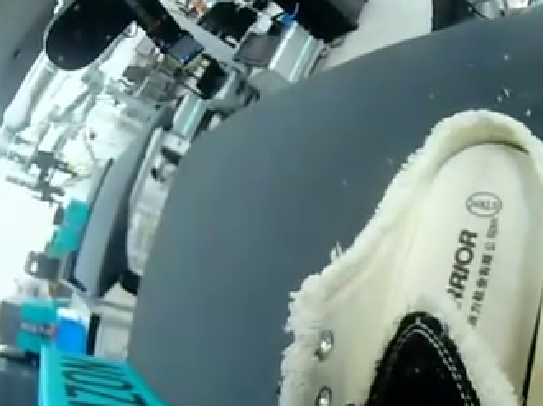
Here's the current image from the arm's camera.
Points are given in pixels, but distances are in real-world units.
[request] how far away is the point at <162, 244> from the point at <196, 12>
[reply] My estimate is 240.0 cm.
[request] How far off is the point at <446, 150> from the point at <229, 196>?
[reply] Straight line: 28.4 cm.
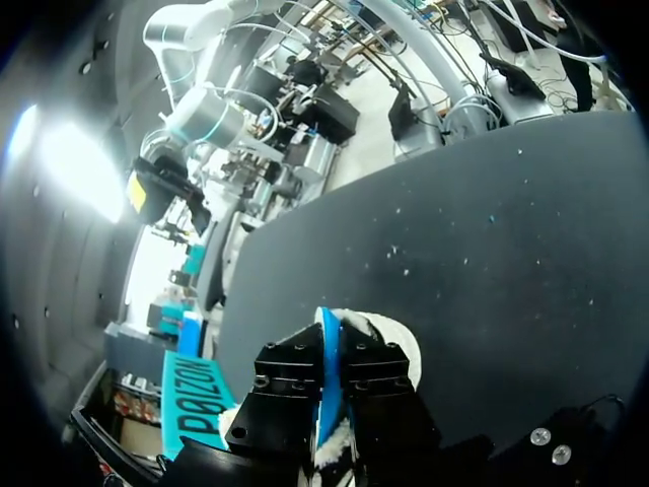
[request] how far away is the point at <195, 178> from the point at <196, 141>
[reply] My estimate is 179.6 cm.
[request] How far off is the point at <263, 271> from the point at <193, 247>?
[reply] Straight line: 264.6 cm.
